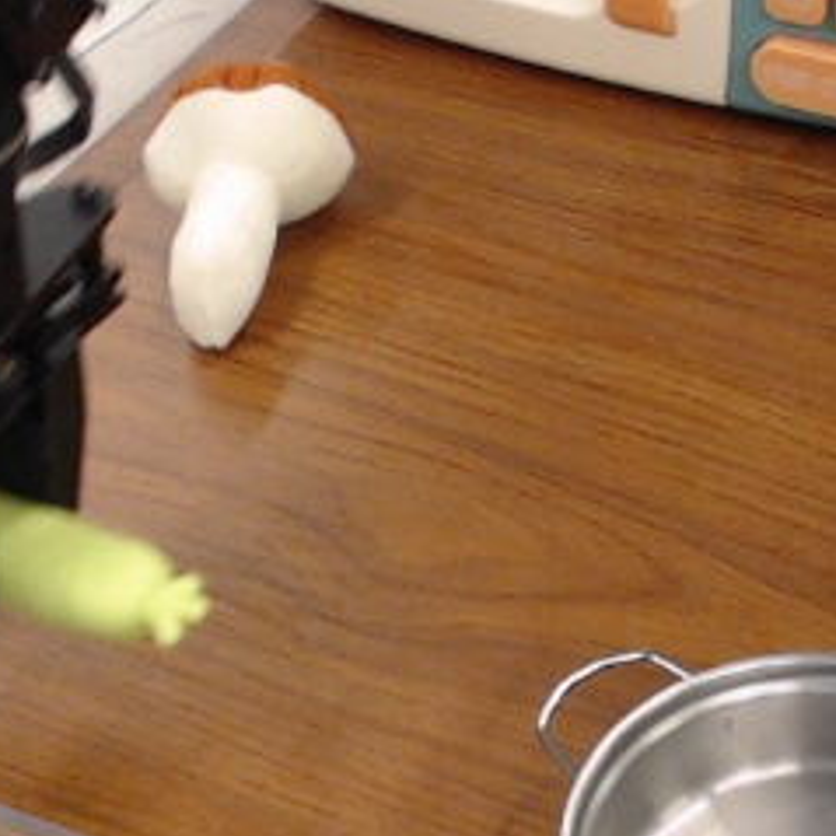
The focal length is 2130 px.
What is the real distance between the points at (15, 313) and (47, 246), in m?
0.022
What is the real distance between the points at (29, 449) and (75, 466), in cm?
1.2
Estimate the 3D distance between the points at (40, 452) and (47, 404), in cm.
1.5
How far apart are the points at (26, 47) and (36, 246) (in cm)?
7.0
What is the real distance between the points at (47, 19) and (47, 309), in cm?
7.9
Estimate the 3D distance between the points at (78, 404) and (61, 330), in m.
0.017
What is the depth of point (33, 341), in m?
0.424
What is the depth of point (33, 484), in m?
0.446
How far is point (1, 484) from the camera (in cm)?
45.1
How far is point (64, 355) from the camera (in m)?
0.425
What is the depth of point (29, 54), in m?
0.361
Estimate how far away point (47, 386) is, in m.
0.424
